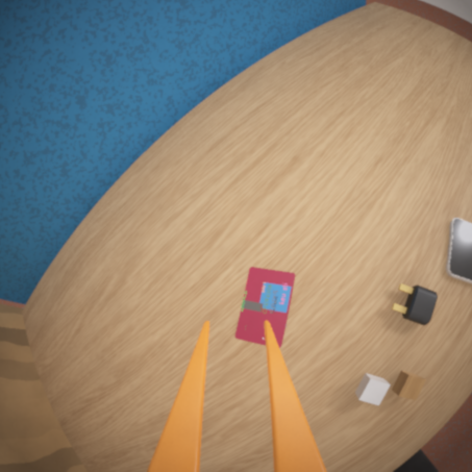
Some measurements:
Q: my fingertips and the spot at column 389, row 143: how far apart (meters)? A rough figure will do.
A: 0.31 m.
Q: Whether the plug is to the gripper's right. Answer yes or no.
A: Yes.
Q: Is the block at column 372, row 389 positioned to the left or right of the gripper in this frame?
A: Right.
Q: In which direction and by how much should the end effector translate sideways to align with the card (meters)? A rough figure will do.
A: Right: 0.03 m.
